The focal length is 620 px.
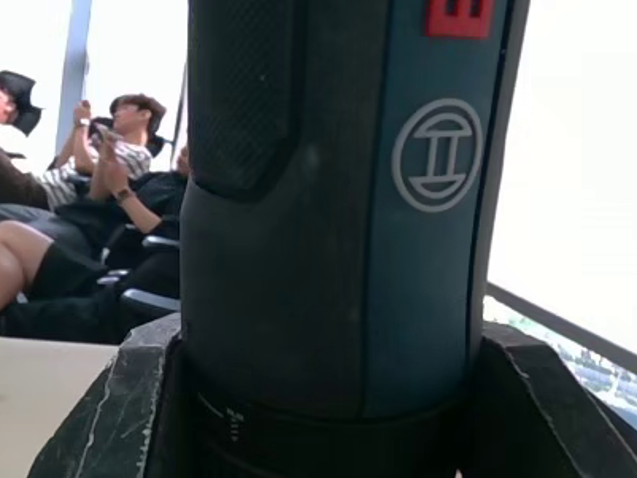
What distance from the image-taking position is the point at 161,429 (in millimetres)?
64

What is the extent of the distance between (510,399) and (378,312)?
0.79 inches

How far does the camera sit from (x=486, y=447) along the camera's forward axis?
79mm

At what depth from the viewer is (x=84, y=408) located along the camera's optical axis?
0.218ft

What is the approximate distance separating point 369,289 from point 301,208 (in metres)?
0.011

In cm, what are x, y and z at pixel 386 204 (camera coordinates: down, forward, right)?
(-0.4, 6.4, 0.7)

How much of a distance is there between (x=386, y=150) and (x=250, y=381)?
31 mm

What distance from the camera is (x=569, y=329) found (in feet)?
3.627

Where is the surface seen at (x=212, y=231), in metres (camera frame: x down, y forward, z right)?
(-0.001, 0.070, -0.012)

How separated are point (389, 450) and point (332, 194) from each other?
0.032m

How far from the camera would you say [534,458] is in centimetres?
6.7

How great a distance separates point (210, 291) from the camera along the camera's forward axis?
73mm

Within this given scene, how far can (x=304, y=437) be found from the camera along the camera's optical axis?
0.072 metres

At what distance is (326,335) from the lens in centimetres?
6.7

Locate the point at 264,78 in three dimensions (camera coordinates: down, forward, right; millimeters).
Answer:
(-16, 62, -5)

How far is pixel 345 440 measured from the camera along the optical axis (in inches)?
2.83
